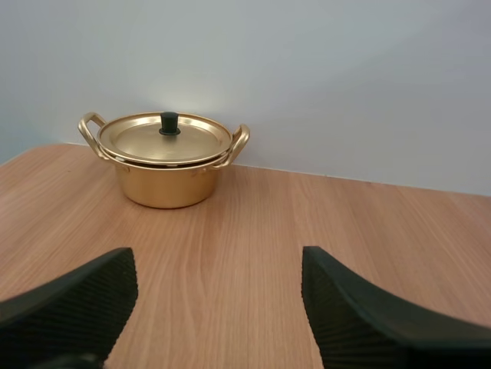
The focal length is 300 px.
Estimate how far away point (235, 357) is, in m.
0.226
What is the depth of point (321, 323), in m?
0.094
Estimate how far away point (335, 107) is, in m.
0.448
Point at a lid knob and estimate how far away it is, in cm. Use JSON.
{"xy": [169, 118], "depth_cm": 37.2}
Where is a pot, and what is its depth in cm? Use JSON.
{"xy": [169, 157], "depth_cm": 34.0}
